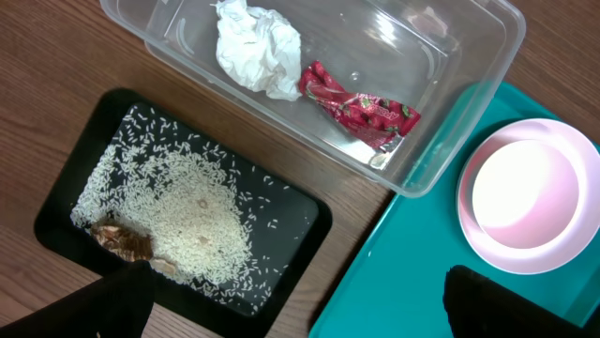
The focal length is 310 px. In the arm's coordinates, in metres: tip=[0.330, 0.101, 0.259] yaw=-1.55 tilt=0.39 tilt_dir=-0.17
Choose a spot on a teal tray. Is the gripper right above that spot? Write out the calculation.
Teal tray: pixel (384, 304)
Going straight down, the gripper lands at: (282, 181)
Error right in the picture ≈ 0.128 m
Error up in the picture ≈ -0.155 m
Picture right, in the arm's axes = (cos(yaw), sin(yaw)) = (cos(-1.55), sin(-1.55)) = (0.021, -1.000)
Picture up, in the arm's axes = (-sin(yaw), cos(yaw)) = (1.000, 0.021)
Move = error right × picture right + error up × picture up = 0.128 × (0.021, -1.000) + (-0.155) × (1.000, 0.021) = (-0.152, -0.131) m
Goal = tip + move = (0.330, 0.101) + (-0.152, -0.131) = (0.178, -0.030) m
Distance to move = √((-0.152)² + (-0.131)²) = 0.201 m
Lined up (within 0.02 m)? 0.201 ≥ 0.02, so no
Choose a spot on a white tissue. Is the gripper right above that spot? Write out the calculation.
White tissue: pixel (259, 38)
Going straight down, the gripper lands at: (282, 181)
Error right in the picture ≈ -0.025 m
Error up in the picture ≈ 0.150 m
Picture right, in the arm's axes = (cos(yaw), sin(yaw)) = (cos(-1.55), sin(-1.55)) = (0.021, -1.000)
Picture up, in the arm's axes = (-sin(yaw), cos(yaw)) = (1.000, 0.021)
Move = error right × picture right + error up × picture up = -0.025 × (0.021, -1.000) + 0.150 × (1.000, 0.021) = (0.149, 0.028) m
Goal = tip + move = (0.330, 0.101) + (0.149, 0.028) = (0.479, 0.129) m
Distance to move = √(0.149² + 0.028²) = 0.152 m
Lined up (within 0.02 m)? 0.152 ≥ 0.02, so no
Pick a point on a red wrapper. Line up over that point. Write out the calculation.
Red wrapper: pixel (376, 117)
Going straight down, the gripper lands at: (282, 181)
Error right in the picture ≈ 0.093 m
Error up in the picture ≈ 0.071 m
Picture right, in the arm's axes = (cos(yaw), sin(yaw)) = (cos(-1.55), sin(-1.55)) = (0.021, -1.000)
Picture up, in the arm's axes = (-sin(yaw), cos(yaw)) = (1.000, 0.021)
Move = error right × picture right + error up × picture up = 0.093 × (0.021, -1.000) + 0.071 × (1.000, 0.021) = (0.073, -0.092) m
Goal = tip + move = (0.330, 0.101) + (0.073, -0.092) = (0.403, 0.009) m
Distance to move = √(0.073² + (-0.092)²) = 0.117 m
Already lined up (within 0.02 m)? 0.117 ≥ 0.02, so no
